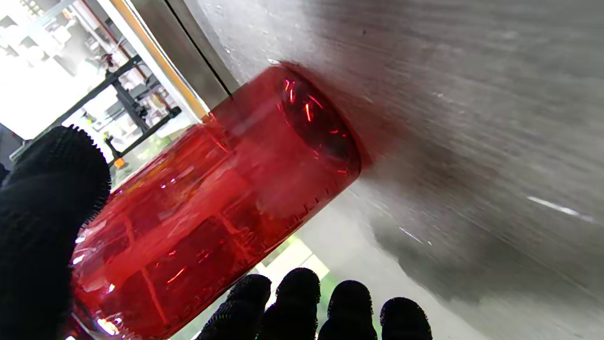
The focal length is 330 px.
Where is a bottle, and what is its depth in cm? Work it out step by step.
Location: (197, 216)
Edge pixels: (77, 318), (331, 104)
Size in the image = √((331 - 77)² + (318 - 104)²) = 332 px
Actual size ≈ 10.5 cm
Distance = focal length · actual size / size in the image = 330 · 10.5 / 332 = 10.4 cm
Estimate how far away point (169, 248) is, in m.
0.10
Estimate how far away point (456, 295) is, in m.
0.13
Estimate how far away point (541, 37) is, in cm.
4.1
